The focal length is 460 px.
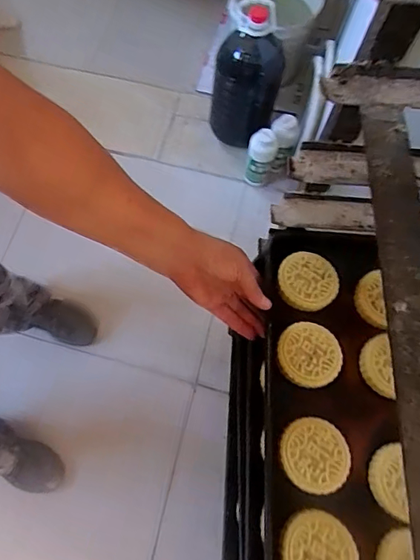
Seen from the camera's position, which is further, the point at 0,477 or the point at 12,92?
the point at 0,477

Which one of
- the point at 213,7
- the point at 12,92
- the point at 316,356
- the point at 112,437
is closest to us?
the point at 12,92

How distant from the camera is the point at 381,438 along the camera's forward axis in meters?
0.546

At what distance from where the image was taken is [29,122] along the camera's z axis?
31.5 cm

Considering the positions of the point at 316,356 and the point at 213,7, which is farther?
the point at 213,7

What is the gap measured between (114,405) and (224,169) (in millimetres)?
730

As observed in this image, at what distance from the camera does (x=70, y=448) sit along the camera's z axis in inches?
43.63

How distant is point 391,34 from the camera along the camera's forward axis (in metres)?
0.313

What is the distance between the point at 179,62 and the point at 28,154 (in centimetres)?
148.9

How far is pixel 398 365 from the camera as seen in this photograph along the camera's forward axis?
0.277 metres

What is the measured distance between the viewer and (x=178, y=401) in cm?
116.1

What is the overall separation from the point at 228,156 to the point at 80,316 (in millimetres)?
649

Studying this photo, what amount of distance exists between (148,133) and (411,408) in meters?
1.332

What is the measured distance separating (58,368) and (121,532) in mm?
394

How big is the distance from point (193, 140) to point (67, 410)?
86.2 cm

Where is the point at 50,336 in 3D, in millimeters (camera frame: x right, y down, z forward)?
(-416, 140, 1177)

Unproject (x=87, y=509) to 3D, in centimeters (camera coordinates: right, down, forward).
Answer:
(-27.7, 49.8, 105.4)

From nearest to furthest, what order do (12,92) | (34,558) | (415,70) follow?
(12,92) → (415,70) → (34,558)

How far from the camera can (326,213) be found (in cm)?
52.2

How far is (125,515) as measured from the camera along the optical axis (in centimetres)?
105.6

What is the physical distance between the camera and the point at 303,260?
1.900ft

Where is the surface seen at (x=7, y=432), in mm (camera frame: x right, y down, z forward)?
(-458, 335, 1034)
